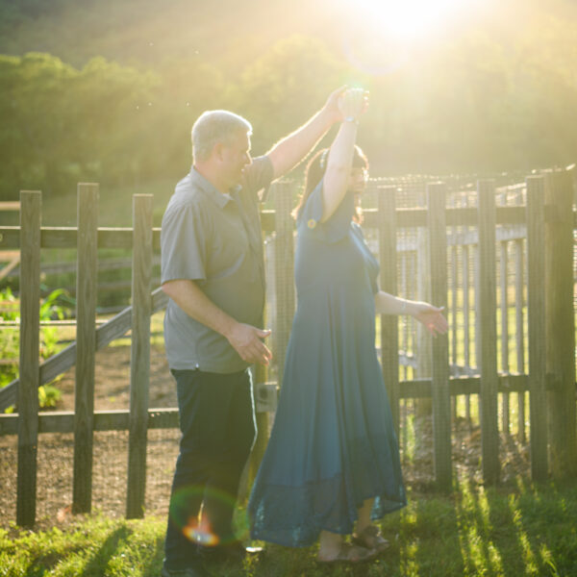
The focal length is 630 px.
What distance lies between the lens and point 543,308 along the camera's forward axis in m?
3.92

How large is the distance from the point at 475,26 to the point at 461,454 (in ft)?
172

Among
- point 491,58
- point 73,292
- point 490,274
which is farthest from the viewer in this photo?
point 491,58

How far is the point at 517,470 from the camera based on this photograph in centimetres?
416

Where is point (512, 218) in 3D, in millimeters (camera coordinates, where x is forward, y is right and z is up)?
(3928, 1394, 435)

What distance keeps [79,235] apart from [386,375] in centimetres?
194

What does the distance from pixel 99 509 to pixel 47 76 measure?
184 feet

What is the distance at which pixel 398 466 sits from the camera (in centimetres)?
291

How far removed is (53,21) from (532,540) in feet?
280

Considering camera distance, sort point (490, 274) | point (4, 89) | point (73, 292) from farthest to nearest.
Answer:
point (4, 89) → point (73, 292) → point (490, 274)

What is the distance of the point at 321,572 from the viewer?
2789 mm

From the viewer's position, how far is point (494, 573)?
109 inches

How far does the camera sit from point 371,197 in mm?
5562

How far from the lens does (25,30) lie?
7000 centimetres

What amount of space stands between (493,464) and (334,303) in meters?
1.86

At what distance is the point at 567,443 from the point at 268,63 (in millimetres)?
46317

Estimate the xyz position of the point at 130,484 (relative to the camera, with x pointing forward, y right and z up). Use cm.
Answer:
(361, -91, -112)

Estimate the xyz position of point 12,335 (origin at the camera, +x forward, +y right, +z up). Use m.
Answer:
(6.97, -3.05, -0.52)

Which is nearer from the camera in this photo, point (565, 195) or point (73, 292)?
point (565, 195)

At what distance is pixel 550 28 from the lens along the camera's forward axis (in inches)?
1554

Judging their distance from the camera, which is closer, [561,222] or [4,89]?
[561,222]

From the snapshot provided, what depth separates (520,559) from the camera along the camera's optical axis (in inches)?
114

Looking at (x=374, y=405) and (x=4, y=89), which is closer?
(x=374, y=405)
